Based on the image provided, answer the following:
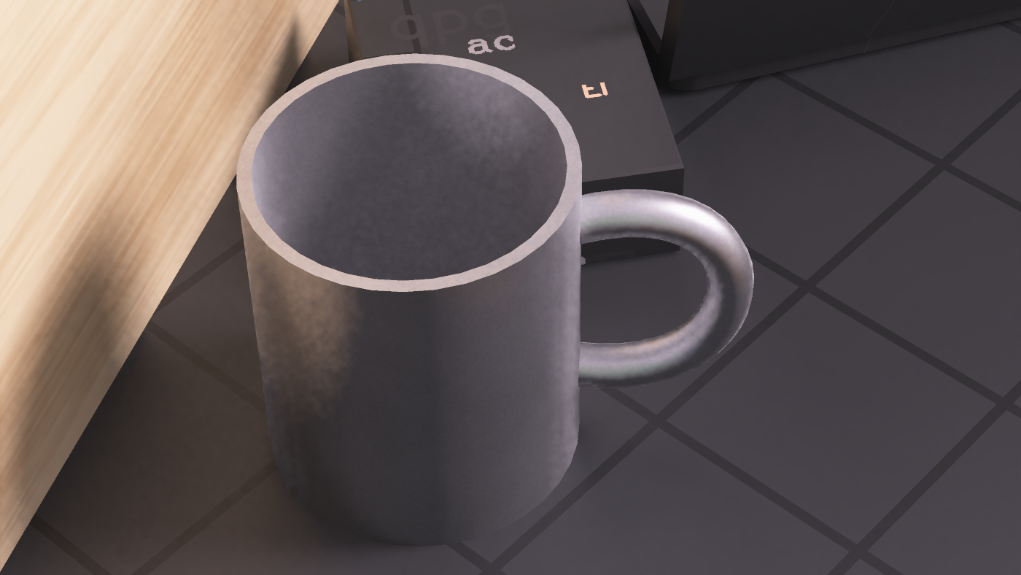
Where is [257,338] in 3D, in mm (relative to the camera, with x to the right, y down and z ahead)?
(-54, 11, 509)

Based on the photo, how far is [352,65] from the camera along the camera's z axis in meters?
0.506

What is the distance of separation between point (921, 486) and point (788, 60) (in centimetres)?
13.8

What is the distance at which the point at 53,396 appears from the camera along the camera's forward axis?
0.521 meters

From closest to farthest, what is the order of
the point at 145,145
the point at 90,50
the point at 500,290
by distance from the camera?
1. the point at 500,290
2. the point at 90,50
3. the point at 145,145

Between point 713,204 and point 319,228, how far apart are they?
110 millimetres

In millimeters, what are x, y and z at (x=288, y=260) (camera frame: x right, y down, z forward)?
(-43, -5, 467)

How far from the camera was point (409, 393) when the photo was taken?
48.2 cm

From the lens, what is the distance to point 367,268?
1.796ft

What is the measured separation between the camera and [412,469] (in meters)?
0.499

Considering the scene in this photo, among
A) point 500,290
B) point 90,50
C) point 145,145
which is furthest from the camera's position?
point 145,145

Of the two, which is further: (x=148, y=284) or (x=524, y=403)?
(x=148, y=284)

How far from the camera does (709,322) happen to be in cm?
51.2

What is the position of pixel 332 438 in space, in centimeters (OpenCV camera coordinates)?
(-3.7, 3.1, 49.9)

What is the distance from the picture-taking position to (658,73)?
24.30 inches

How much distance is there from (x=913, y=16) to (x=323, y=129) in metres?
0.183

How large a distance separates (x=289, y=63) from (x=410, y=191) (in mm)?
99

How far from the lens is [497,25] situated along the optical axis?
0.593 meters

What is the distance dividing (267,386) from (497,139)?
0.072 m

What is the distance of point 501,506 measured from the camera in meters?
0.515

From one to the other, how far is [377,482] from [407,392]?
0.101 feet

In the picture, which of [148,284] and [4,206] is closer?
[4,206]
